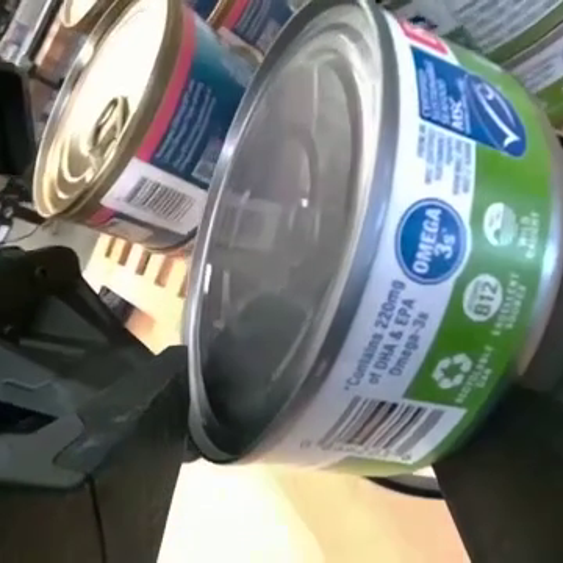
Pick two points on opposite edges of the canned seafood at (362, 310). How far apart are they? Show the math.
Real size ≈ 6.8 cm
Opposite edges: (318, 466), (440, 39)
Size in the image = √((440 - 318)² + (466 - 39)²) = 444 px
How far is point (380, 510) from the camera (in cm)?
33.1
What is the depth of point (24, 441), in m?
0.06
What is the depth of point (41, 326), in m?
0.13
